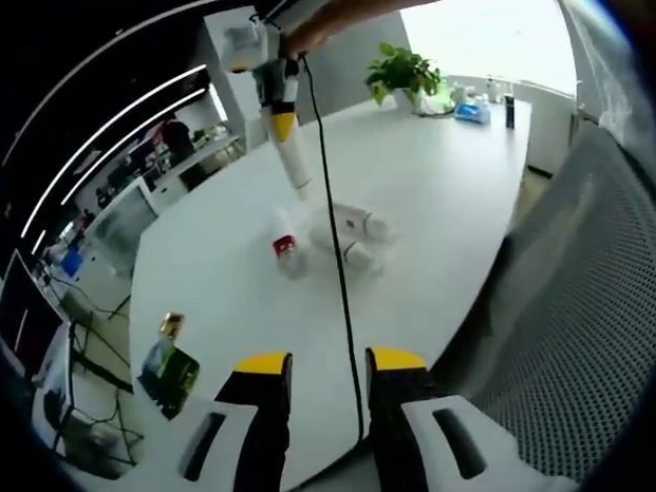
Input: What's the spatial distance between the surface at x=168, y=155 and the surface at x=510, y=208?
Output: ~173.3 inches
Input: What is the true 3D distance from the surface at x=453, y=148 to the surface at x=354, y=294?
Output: ~19.6 inches
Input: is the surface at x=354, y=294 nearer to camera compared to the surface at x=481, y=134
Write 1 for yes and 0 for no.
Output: 1
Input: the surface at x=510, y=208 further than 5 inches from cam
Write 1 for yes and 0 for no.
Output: 1
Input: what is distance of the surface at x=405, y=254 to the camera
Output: ~11.6 inches
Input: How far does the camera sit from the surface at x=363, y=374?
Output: ~7.8 inches
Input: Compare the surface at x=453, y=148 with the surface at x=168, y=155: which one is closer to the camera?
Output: The surface at x=453, y=148
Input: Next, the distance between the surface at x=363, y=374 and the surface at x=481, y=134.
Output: ~29.8 inches
